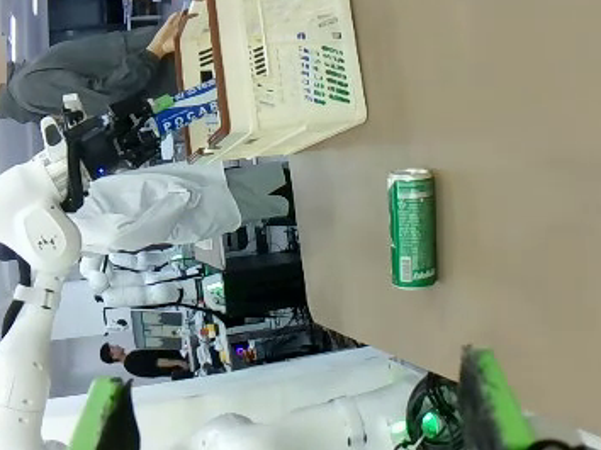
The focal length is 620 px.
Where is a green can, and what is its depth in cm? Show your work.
Location: (415, 226)
Endpoints: (411, 168), (414, 289)
Span in pixels = √((414 - 411)² + (289 - 168)²) = 121 px
True span ≈ 13.5 cm
Depth = focal length · true span / span in pixels = 620 · 13.5 / 121 = 69.2 cm
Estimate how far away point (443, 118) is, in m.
0.649
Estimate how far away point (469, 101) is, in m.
0.600
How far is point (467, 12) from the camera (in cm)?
57.8
